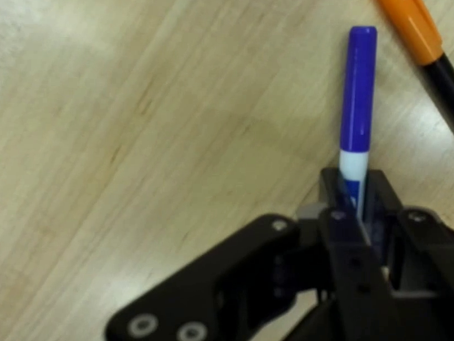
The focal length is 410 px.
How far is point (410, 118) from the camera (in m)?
0.166
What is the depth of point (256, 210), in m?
0.169
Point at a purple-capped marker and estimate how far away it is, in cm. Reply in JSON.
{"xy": [358, 91], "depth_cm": 15.0}
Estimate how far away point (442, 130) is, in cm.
16.9
